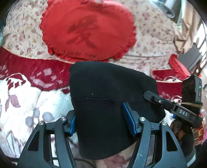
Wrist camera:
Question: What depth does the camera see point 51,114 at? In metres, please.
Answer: Looks like 0.137m.

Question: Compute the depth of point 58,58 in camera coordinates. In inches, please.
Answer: Roughly 11.7in.

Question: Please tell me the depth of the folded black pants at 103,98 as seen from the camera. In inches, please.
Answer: About 3.9in.

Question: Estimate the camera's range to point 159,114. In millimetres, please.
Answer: That's 138mm.

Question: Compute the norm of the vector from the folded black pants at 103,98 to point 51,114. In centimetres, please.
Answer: Best guess: 12.7cm.

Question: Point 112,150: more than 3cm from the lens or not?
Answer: yes

